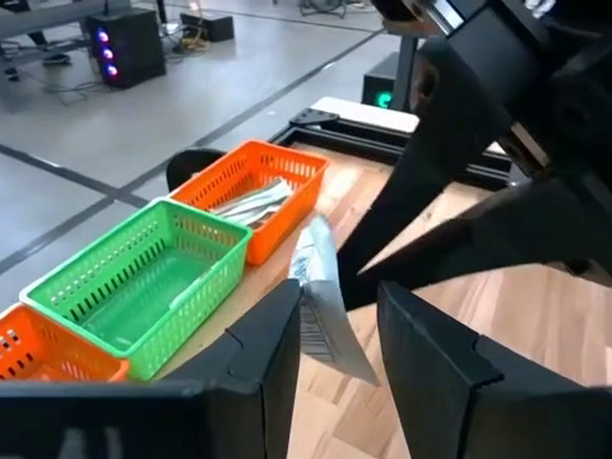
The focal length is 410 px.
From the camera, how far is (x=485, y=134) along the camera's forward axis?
94 millimetres

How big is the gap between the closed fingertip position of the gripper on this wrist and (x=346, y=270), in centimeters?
1.4

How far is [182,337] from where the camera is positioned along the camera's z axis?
0.329 m

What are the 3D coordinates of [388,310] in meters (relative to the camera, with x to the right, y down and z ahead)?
(0.019, 0.019, 0.095)

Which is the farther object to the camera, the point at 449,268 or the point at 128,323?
the point at 128,323

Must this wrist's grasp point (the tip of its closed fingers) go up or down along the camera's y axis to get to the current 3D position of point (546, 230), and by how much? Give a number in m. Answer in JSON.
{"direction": "up", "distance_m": 0.020}

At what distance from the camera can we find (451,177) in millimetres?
105

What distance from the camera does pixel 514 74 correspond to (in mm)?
96

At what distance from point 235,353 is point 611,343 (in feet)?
1.278

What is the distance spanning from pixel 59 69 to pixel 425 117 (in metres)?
4.125

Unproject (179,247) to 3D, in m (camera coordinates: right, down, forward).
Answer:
(-0.128, 0.019, 0.417)

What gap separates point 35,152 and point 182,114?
2.994 feet

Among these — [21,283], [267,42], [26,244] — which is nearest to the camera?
[21,283]

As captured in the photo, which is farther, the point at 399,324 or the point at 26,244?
the point at 26,244

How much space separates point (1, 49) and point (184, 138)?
1538 millimetres

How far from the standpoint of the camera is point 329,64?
141.35 inches

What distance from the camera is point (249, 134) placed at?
2.552 m

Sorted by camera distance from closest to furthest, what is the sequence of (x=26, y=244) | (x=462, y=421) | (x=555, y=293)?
(x=462, y=421) < (x=555, y=293) < (x=26, y=244)

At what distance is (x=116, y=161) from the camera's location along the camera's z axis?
2.305 m

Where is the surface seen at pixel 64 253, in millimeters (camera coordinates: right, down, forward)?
(-1001, 98, 1703)

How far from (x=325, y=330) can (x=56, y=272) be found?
0.922 feet

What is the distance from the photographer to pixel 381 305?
10.0cm

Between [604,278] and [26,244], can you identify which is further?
[26,244]

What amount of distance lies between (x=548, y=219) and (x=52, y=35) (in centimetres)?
413.1

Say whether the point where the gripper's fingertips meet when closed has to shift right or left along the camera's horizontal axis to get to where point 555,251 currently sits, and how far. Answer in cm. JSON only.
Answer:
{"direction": "right", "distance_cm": 4.8}

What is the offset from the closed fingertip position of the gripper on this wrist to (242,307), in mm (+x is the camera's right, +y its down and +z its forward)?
(-67, 50, 261)

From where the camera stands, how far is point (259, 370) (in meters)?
0.062
